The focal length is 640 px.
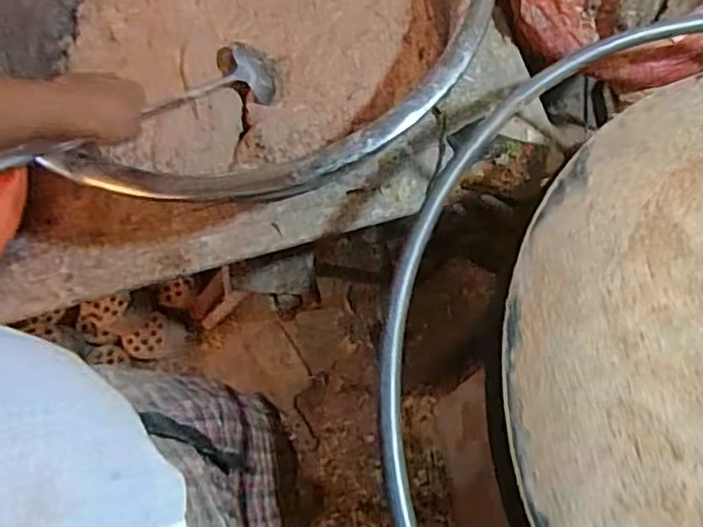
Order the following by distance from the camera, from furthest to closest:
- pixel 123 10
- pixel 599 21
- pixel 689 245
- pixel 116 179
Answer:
pixel 123 10
pixel 599 21
pixel 116 179
pixel 689 245

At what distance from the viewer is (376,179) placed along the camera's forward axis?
0.829 metres

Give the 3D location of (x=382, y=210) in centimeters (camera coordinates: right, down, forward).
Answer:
(4.1, -6.8, 79.8)

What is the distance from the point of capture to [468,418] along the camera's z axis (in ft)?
4.253

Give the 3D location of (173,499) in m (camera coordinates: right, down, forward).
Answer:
(-0.084, 0.115, 0.345)

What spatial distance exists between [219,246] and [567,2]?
0.549 m

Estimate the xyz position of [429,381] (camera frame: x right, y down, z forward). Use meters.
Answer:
(0.168, 0.244, 1.348)

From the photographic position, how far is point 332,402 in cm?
140.0

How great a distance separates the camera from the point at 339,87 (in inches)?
32.08

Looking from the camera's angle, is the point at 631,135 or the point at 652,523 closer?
the point at 652,523

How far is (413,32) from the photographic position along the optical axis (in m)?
0.789

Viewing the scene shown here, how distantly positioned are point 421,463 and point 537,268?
0.878 meters

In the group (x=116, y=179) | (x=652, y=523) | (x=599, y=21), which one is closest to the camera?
(x=652, y=523)

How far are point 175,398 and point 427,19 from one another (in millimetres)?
519

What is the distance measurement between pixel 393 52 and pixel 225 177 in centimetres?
29.1

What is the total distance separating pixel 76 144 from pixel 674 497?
628 mm

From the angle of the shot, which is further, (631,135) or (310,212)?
(310,212)

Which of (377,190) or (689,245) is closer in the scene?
(689,245)

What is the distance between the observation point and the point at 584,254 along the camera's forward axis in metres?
0.536

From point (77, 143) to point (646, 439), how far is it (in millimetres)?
594

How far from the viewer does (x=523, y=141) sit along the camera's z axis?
0.816m

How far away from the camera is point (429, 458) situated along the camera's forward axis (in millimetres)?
1319

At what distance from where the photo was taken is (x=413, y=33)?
79.0 cm
